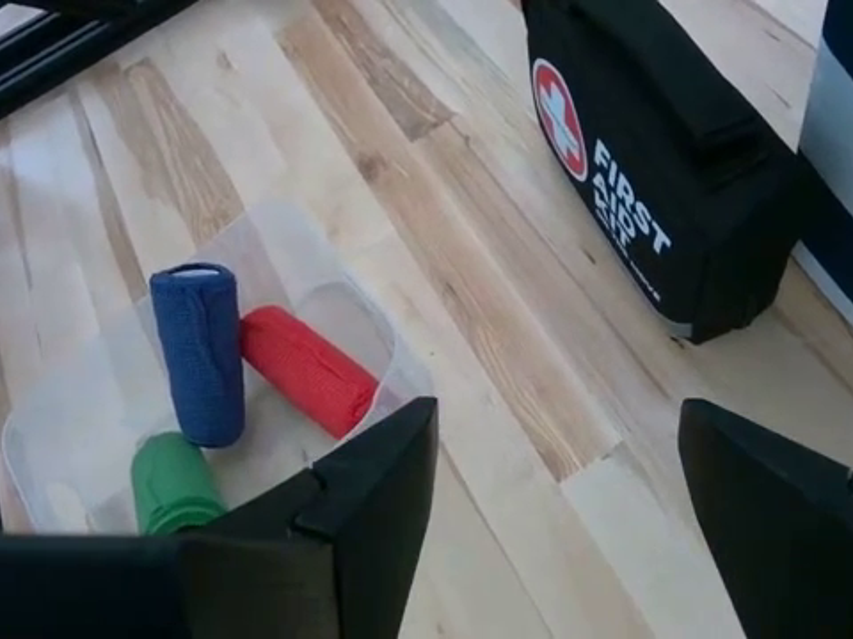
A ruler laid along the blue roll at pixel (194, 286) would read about 0.105 metres.
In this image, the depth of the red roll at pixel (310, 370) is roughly 0.323 metres.
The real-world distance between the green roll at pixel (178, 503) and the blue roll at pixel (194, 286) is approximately 0.109 metres.
